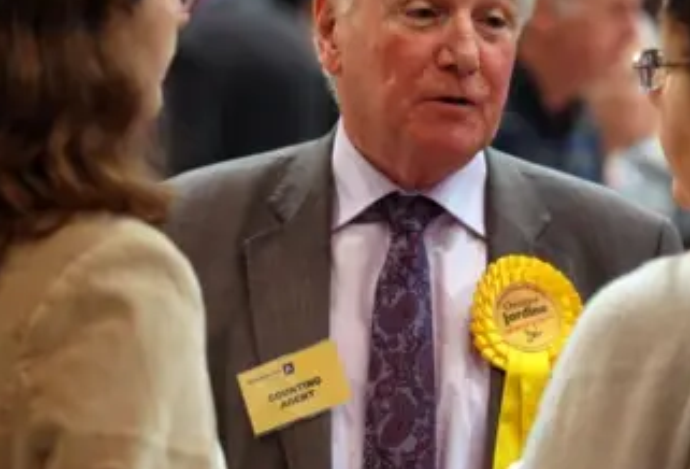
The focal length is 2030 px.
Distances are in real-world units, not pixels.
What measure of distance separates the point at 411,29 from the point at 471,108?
4.8 inches

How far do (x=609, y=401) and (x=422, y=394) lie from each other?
0.61 metres

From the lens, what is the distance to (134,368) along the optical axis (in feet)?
5.42

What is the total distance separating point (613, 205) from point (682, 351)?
0.80 meters

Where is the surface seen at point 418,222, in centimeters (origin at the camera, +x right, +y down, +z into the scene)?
(9, -1, 246)

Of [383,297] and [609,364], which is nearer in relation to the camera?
[609,364]

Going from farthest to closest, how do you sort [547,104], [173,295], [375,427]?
1. [547,104]
2. [375,427]
3. [173,295]

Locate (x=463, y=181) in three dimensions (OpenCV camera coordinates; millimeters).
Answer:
(146, -65, 2494)

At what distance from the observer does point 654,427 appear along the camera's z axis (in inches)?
68.9

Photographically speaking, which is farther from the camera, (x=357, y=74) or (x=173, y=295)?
(x=357, y=74)

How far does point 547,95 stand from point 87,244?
10.3 feet

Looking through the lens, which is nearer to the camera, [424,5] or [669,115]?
[669,115]

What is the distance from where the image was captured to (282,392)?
92.0 inches

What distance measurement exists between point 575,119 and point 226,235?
99.5 inches

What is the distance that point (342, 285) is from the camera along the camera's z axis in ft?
8.00

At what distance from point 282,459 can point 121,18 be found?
759 millimetres

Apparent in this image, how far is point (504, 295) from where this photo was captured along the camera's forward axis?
242cm

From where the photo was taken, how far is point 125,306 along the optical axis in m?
1.66

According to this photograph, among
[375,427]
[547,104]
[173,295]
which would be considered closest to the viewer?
[173,295]

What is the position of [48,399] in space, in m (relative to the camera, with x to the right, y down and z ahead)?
(-0.24, 0.13, 1.65)

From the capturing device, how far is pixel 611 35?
14.8ft

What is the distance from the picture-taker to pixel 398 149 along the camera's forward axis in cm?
244

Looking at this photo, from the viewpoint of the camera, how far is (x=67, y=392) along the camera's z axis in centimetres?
164
